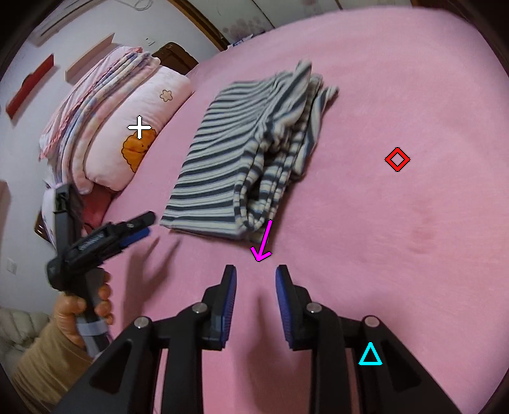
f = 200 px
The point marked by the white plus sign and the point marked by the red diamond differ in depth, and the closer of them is the point marked by the red diamond.
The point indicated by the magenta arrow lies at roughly 17 centimeters from the camera.
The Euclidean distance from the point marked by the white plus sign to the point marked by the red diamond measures 77 centimeters.
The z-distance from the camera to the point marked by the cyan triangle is 5 centimeters.
